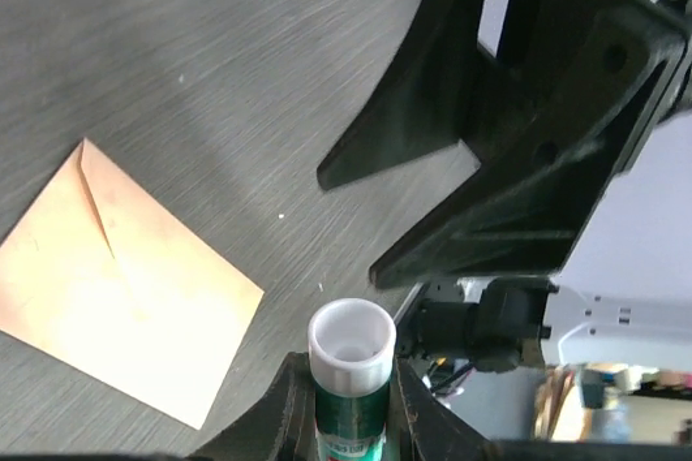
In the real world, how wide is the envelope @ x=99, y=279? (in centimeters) Around 11 cm, I'd say.
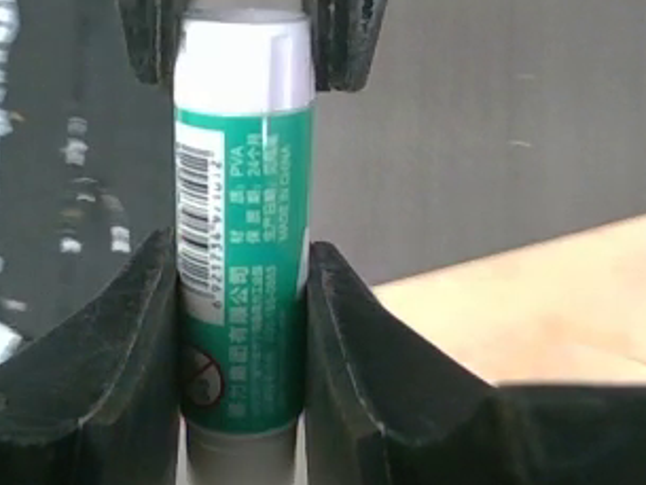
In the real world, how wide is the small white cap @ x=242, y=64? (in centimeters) Around 2 cm, I'd say.
